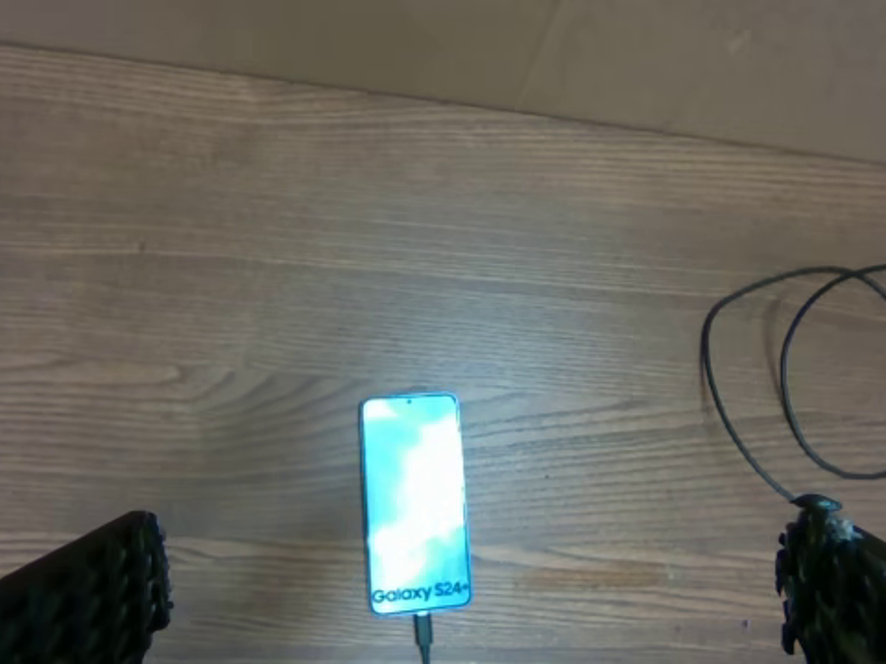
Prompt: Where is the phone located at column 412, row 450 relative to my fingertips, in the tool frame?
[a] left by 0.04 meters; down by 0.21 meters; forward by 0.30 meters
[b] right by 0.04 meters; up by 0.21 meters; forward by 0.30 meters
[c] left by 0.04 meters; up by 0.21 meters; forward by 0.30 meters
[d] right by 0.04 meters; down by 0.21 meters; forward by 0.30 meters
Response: a

